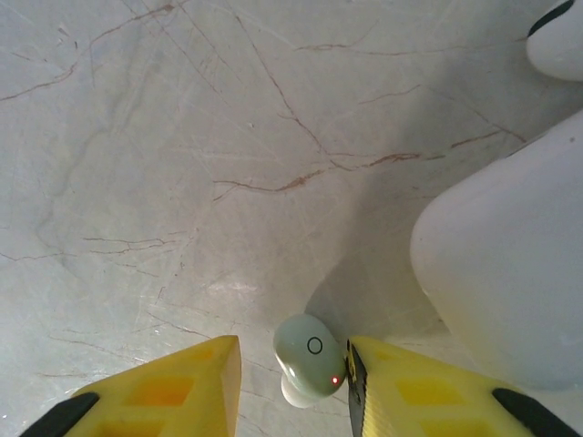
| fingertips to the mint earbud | 0.004 m. |
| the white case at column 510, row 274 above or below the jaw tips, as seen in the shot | Above. |
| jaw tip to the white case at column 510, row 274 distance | 0.055 m. |
